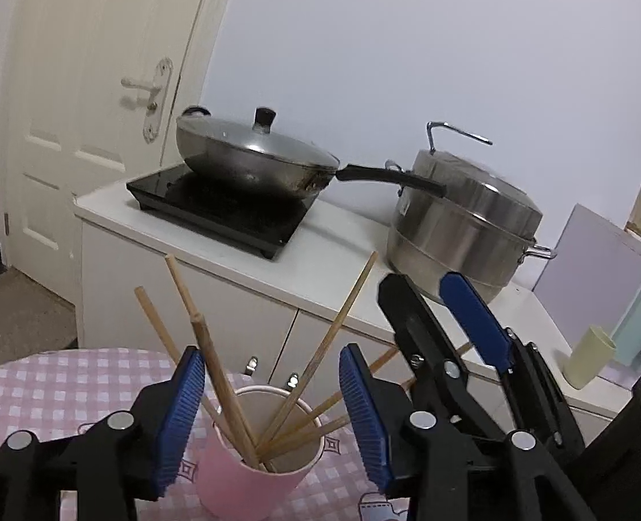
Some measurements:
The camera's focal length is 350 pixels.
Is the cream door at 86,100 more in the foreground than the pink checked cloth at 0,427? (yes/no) no
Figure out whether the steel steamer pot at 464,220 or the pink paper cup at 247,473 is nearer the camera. The closer one is the pink paper cup.
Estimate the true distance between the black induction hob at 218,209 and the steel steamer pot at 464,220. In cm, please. Roughly 39.4 centimetres in a straight line.
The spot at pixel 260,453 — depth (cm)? I'd say 24.2 centimetres.
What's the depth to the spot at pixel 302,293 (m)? 0.478 metres or so.
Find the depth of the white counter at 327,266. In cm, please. About 58.1 centimetres.
